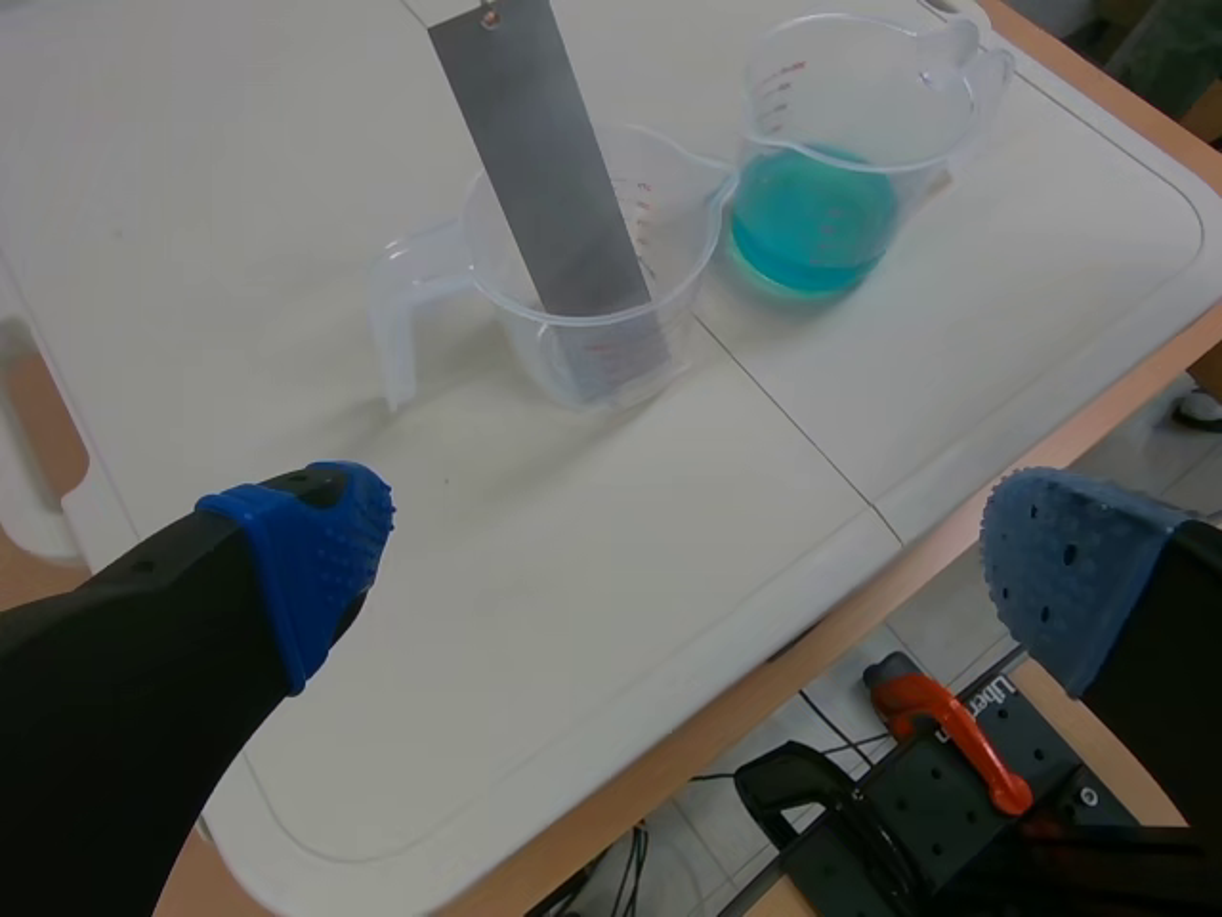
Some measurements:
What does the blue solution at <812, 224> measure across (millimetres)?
70 millimetres
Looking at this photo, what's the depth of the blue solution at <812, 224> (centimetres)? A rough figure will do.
31 centimetres
